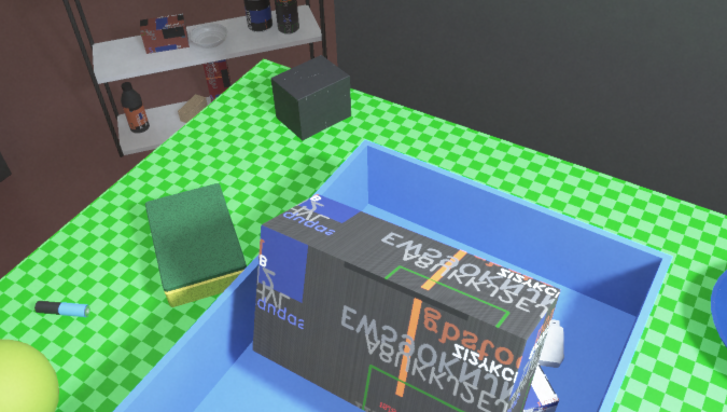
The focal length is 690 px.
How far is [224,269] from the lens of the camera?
1.842ft

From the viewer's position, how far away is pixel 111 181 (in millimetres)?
1972

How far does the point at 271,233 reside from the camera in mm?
434

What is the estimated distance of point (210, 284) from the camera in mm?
564

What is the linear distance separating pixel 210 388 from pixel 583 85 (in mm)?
564

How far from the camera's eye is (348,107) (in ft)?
2.398

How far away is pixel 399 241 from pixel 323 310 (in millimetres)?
65

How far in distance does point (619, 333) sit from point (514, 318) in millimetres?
203

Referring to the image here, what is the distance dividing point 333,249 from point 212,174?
0.300 metres

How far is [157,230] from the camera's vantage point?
0.593m

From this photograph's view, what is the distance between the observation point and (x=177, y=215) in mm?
605

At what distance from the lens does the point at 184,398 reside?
0.482 m

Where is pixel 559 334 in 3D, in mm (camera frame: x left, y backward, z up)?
(-149, -528, -98)

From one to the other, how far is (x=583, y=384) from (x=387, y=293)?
20.1cm

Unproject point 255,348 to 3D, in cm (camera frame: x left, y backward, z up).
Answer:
(7.6, -47.9, -10.0)

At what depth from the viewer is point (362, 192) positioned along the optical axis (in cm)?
62.4

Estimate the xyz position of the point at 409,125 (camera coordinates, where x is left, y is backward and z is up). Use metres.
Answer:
(-0.049, -0.730, 0.085)
